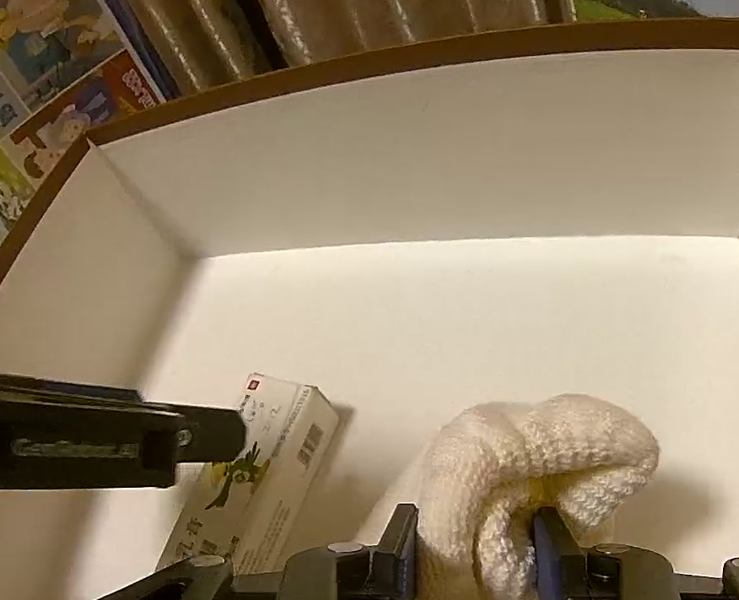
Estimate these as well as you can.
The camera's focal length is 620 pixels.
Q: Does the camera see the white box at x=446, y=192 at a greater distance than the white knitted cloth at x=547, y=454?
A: Yes.
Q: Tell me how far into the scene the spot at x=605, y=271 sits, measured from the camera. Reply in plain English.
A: Depth: 0.277 m.
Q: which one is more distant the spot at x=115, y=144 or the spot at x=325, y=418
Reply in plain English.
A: The spot at x=115, y=144, I'd say.
